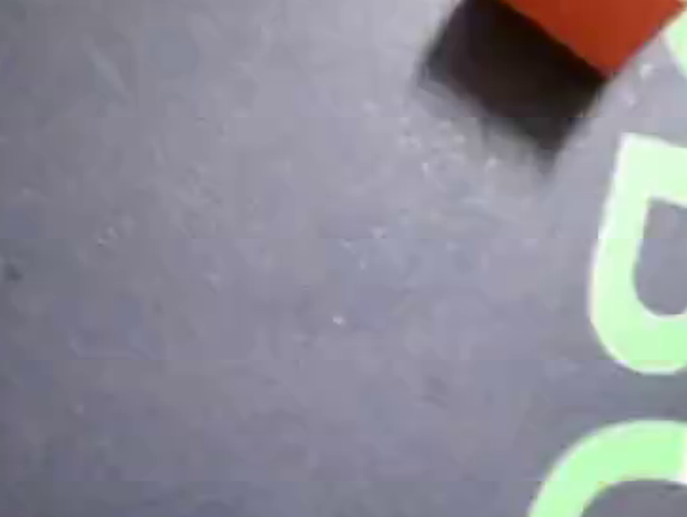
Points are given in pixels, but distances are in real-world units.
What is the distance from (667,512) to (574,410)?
2.1 centimetres

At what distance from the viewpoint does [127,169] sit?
0.094 metres

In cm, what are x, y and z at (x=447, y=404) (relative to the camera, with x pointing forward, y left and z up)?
(9.3, -1.5, -2.1)

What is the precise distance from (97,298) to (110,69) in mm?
32

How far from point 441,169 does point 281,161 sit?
23 mm

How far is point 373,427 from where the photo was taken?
9.3 cm

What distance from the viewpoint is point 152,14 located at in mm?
96

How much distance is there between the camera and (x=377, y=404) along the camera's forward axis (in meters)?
0.093

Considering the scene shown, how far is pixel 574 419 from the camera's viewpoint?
3.71 inches

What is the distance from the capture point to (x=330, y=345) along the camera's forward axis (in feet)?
0.306

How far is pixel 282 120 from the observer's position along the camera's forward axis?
9.6 cm

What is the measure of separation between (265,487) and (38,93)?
0.205 ft

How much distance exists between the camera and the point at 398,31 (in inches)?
3.85

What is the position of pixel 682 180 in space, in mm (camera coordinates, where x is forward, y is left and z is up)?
(98, -51, 12)

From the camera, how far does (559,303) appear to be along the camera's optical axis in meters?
0.095

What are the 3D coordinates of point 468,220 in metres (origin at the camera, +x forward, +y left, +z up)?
(0.096, -0.018, 0.006)

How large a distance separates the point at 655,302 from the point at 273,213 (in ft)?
0.191

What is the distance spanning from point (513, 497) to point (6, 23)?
0.097 m
